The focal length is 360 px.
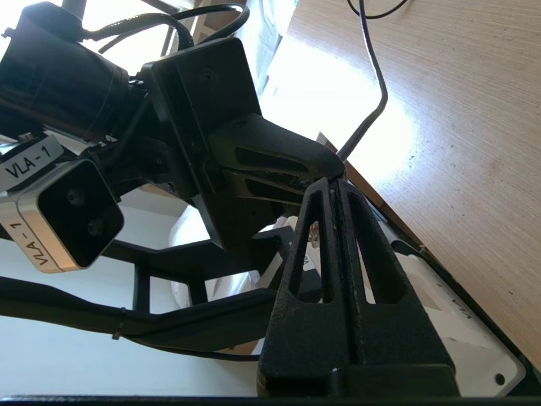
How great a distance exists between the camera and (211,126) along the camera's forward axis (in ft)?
0.599

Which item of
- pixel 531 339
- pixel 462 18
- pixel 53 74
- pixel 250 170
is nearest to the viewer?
pixel 250 170

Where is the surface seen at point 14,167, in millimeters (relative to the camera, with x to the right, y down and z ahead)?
(-113, -16, 172)

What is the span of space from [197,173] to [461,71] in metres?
0.448

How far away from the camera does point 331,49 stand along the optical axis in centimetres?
84.3

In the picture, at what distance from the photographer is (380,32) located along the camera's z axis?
678 mm

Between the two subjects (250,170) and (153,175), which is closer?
(250,170)

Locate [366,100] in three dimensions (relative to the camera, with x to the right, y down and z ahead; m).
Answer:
(0.177, -0.190, 0.666)

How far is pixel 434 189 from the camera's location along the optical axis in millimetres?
477

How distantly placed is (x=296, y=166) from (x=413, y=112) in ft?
1.534

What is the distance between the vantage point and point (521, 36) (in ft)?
1.340

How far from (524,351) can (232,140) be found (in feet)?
1.155

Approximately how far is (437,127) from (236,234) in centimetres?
39.8

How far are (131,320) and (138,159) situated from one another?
0.108 m

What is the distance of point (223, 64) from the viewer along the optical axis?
18.0 centimetres

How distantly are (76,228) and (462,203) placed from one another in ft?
1.350

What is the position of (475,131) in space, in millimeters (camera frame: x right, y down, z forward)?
(256, -90, 437)

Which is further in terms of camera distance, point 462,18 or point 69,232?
point 462,18

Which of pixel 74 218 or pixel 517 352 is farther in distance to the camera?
pixel 517 352

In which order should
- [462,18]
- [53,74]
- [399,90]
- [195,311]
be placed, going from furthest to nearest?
[399,90]
[462,18]
[195,311]
[53,74]

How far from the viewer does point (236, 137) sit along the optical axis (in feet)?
0.556

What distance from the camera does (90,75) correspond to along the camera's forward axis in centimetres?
20.9

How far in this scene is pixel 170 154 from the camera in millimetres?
189
